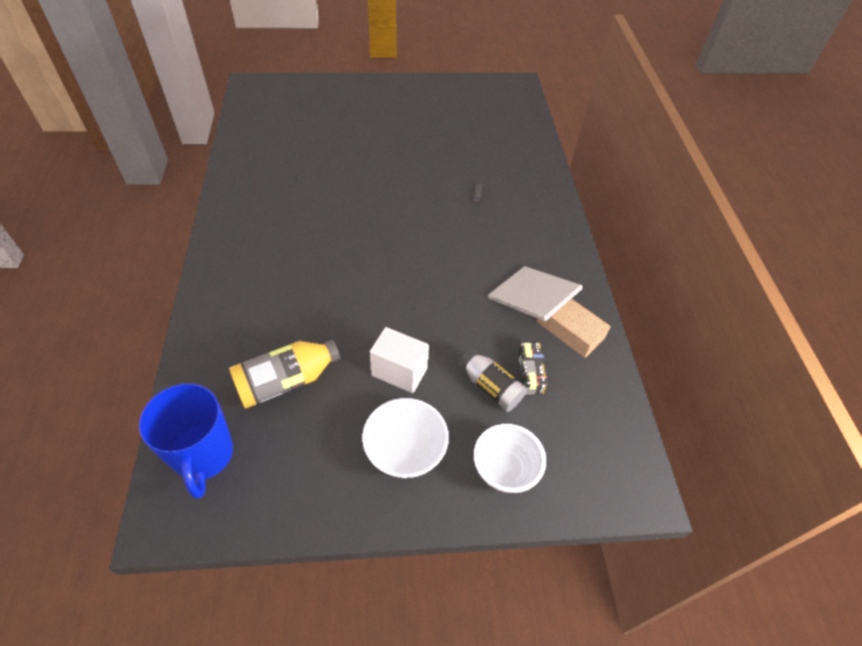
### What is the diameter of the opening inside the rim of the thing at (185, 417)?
9 cm

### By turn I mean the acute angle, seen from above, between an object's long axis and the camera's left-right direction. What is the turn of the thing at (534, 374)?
88 degrees

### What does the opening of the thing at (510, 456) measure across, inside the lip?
8 cm

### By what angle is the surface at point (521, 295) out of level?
21 degrees

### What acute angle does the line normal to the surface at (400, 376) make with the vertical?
90 degrees

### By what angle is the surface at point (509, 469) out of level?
0 degrees

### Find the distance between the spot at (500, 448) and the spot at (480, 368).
11 cm

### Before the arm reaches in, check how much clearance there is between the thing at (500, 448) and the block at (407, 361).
12 cm

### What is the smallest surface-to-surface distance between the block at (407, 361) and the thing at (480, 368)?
5 cm

